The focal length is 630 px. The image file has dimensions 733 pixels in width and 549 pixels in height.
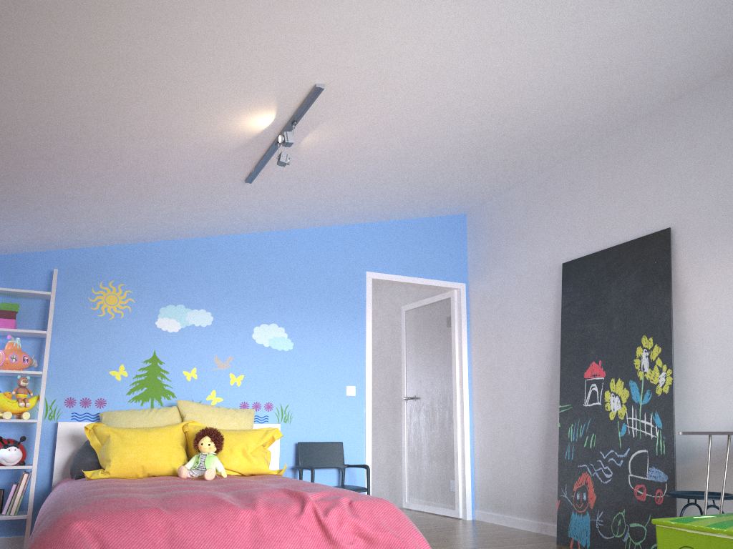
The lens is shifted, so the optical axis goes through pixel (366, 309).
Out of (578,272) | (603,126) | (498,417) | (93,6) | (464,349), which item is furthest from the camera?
(464,349)

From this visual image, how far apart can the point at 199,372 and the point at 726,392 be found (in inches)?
138

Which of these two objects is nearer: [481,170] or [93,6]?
[93,6]

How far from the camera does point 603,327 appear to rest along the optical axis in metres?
4.31

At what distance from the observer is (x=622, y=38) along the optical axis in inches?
116

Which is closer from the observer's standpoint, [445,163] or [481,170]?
[445,163]

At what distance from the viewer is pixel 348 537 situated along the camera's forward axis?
9.11 feet

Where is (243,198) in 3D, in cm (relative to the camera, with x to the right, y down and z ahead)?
(-82, -73, 419)

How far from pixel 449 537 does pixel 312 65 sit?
343 cm

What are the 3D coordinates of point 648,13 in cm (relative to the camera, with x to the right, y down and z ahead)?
(123, -129, 277)

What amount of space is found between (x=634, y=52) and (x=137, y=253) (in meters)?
3.53

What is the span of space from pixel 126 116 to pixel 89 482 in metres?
2.07

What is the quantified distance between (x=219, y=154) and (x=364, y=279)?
93.1 inches

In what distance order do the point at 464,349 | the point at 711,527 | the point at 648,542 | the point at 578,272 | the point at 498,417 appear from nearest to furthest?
the point at 711,527 < the point at 648,542 < the point at 578,272 < the point at 498,417 < the point at 464,349

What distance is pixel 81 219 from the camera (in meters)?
3.94

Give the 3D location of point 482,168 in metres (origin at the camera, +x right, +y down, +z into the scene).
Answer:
(0.85, -1.04, 4.65)

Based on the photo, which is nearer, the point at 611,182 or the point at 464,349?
the point at 611,182

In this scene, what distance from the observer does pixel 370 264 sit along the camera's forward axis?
5564mm

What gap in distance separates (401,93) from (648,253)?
2.04 meters

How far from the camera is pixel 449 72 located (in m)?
2.94

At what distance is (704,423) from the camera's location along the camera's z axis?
367 cm

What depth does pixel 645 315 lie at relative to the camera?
158 inches

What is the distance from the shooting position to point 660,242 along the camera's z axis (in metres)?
4.00
